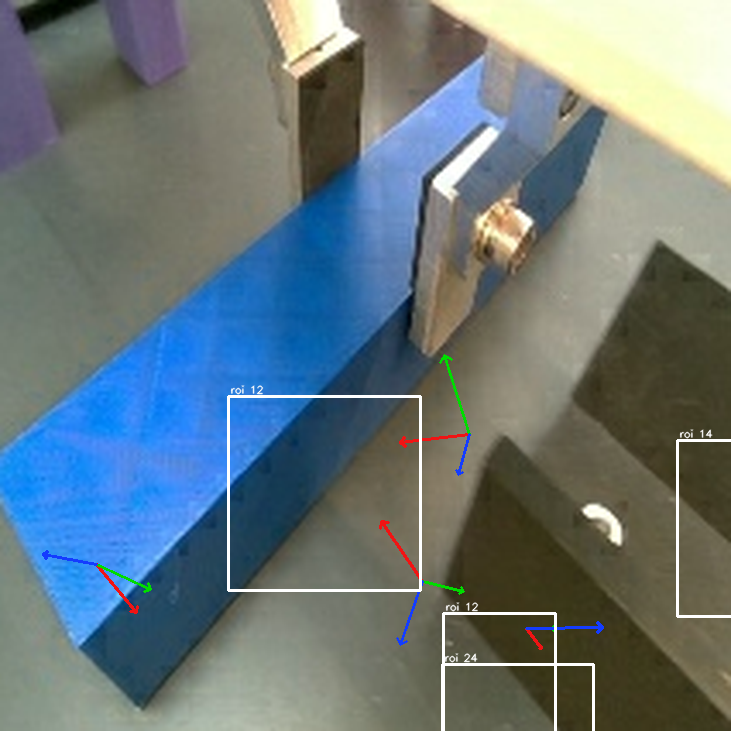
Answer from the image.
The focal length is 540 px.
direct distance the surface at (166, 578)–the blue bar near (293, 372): 4.8 cm
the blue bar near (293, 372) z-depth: 13.8 cm
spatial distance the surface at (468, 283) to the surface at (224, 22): 18.6 cm
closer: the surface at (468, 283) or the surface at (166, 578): The surface at (166, 578)
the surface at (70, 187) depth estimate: 20.2 cm
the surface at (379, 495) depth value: 14.7 cm
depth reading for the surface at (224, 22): 26.5 cm
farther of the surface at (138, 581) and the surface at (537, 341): The surface at (537, 341)
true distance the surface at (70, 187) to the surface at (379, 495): 15.2 cm
